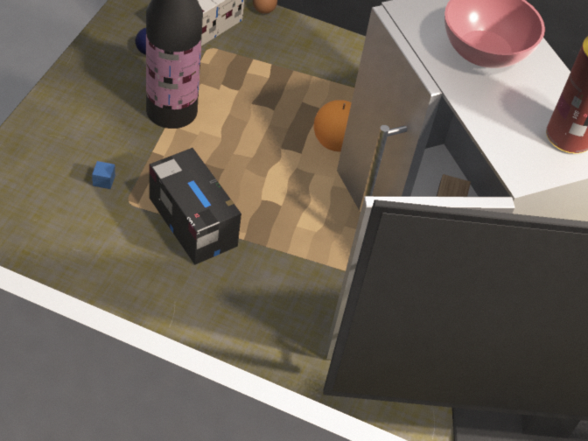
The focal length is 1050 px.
### Distance, the bowl at (493, 31) to the box at (194, 206) (meters)? A rough figure will do.
~0.4 metres

### Find out if the box at (194, 206) is farther than 0.9 metres from the camera
yep

### is the block at (103, 175) further away than 2 metres from cam
nope

### How far does the surface at (334, 329) lie from the point of view of this shot (meters)? A rough figure will do.
~1.3 metres

### What's the distance from my viewpoint to the surface at (549, 76) (meters)? A rough figure will do.
~1.2 metres

### Depth estimate for the surface at (359, 153), please. Use meters. A rough figure will do.
~1.4 metres

### How far does the camera sit from the surface at (365, 401) (meters)? A rough figure will do.
~1.3 metres

### Distance of the surface at (385, 318) from the lens (meters)? A rough figure will do.
~1.1 metres

